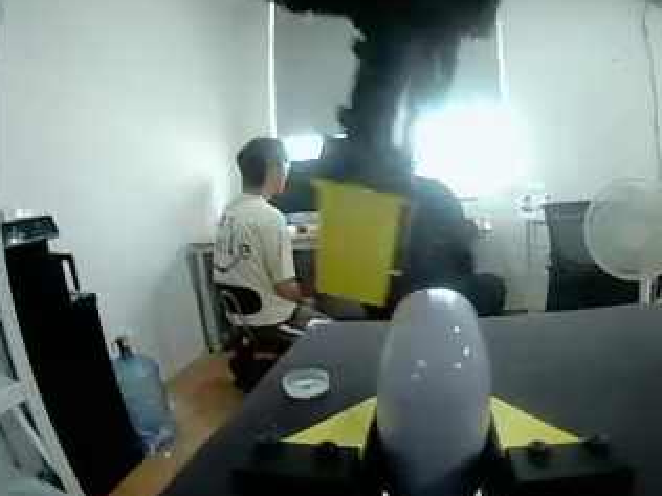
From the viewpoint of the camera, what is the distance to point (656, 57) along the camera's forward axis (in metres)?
2.09

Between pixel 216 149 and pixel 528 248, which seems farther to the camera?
pixel 216 149

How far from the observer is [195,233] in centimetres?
264.2

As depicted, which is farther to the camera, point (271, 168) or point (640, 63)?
point (640, 63)

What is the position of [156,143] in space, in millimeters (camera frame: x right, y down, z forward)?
(-1014, -570, 2322)

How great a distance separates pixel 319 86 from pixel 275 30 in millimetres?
597

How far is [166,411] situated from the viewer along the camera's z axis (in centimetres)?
173.9

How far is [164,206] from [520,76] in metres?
2.29

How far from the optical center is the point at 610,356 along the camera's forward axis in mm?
488

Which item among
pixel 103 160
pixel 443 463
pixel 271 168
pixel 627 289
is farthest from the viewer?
pixel 103 160

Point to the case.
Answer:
[432, 384]

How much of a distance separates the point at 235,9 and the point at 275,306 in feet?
7.82

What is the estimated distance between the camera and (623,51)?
7.147ft

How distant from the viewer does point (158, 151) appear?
2336mm

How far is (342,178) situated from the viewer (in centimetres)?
14.2

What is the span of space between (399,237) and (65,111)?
212.2 cm

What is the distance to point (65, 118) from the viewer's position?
1.72 meters

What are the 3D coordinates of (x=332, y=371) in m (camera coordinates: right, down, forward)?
(-0.003, 0.172, 0.604)
